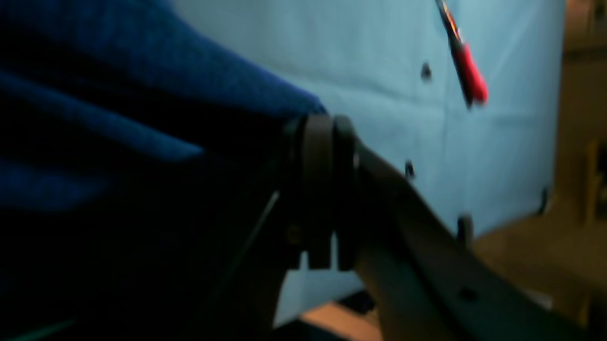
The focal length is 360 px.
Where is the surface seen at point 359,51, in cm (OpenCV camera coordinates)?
(4.4, -9.2, 27.2)

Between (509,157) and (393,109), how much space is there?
0.362 metres

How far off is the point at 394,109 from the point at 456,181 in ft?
0.566

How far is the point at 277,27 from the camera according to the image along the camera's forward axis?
215 millimetres

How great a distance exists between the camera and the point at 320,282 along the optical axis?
261 mm

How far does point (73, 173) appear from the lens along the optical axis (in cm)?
13.7

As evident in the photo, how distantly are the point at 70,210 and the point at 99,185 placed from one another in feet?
0.042

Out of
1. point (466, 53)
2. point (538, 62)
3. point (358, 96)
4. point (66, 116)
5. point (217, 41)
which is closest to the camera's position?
point (66, 116)

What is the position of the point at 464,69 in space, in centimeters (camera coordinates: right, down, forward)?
(18.5, -11.6, 39.6)

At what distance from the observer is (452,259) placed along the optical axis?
0.062 meters

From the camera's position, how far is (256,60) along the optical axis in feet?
0.673

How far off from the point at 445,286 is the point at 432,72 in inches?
13.44

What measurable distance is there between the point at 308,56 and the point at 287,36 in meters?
0.021

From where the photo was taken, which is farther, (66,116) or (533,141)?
(533,141)

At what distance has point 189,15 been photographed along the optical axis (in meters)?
0.175

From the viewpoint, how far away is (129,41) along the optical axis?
5.37 inches

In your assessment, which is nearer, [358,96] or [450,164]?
[358,96]

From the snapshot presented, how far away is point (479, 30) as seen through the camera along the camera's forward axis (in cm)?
42.4

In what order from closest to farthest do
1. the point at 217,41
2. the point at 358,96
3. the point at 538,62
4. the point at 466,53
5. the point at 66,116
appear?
the point at 66,116 → the point at 217,41 → the point at 358,96 → the point at 466,53 → the point at 538,62

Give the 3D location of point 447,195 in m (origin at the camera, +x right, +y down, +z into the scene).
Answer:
(0.173, 0.030, 0.417)

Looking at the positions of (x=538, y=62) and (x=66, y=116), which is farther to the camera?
(x=538, y=62)

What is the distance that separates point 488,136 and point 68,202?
1.627 ft

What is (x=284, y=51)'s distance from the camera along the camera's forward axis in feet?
0.725
